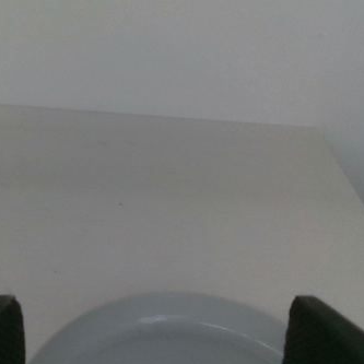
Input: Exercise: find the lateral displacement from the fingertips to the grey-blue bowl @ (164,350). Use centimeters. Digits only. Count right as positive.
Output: 1.4
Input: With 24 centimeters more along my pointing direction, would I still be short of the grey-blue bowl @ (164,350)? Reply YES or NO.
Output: NO
